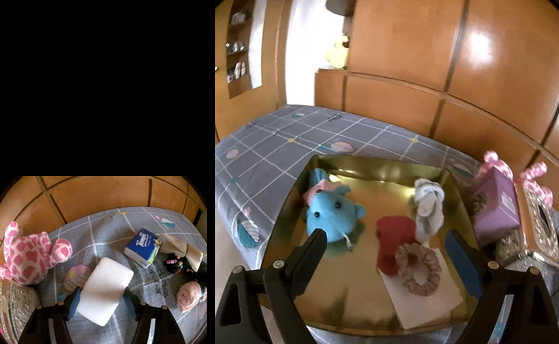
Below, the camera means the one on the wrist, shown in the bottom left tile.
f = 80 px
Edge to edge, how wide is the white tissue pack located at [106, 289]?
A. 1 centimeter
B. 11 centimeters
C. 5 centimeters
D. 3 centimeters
C. 5 centimeters
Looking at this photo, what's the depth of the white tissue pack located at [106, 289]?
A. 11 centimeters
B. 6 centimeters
A. 11 centimeters
